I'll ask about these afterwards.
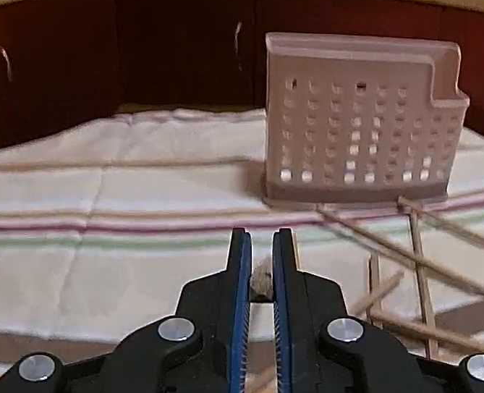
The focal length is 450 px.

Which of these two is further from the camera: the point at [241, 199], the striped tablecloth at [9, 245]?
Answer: The more distant is the point at [241, 199].
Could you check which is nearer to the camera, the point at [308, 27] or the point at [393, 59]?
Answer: It looks like the point at [393, 59] is nearer.
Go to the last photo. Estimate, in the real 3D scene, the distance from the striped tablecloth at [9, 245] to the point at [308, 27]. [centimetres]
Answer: I get 67.0 centimeters.
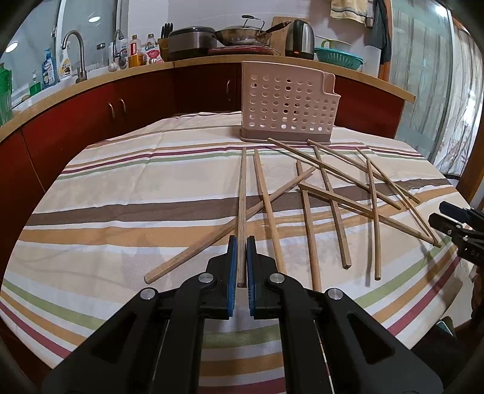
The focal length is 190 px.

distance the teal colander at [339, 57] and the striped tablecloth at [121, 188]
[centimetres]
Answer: Looks like 106.3 centimeters.
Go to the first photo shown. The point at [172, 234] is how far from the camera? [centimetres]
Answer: Looks like 36.9 centimeters.
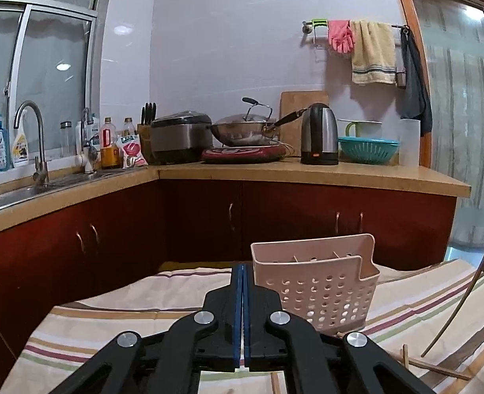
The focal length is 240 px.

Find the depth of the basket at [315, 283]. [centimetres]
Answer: It's 27.7 centimeters away.
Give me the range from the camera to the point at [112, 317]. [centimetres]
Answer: That's 35.1 centimeters.
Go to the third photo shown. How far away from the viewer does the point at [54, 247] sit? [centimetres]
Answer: Roughly 51.8 centimeters.
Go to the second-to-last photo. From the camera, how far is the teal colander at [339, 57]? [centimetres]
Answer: 66.4 centimeters from the camera.
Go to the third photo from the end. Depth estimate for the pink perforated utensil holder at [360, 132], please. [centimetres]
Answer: The pink perforated utensil holder at [360, 132] sits about 36.5 centimeters away.
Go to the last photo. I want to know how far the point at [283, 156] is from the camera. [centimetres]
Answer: Close to 111.9 centimeters.
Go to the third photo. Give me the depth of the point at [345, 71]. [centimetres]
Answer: 107.2 centimeters or so.
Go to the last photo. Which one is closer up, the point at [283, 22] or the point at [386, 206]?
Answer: The point at [386, 206] sits closer.
